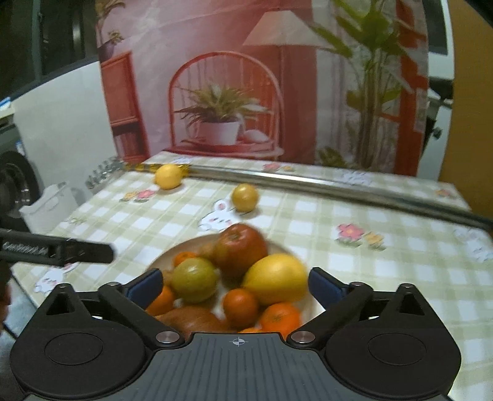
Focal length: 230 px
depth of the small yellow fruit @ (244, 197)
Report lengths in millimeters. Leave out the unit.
378

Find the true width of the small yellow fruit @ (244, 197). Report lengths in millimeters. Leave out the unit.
49

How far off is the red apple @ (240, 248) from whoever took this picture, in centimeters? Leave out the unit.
24.4

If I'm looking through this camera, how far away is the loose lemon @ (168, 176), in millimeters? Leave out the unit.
474

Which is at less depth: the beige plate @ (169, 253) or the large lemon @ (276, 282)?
large lemon

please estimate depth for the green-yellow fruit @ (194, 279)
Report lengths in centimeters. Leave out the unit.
22.6

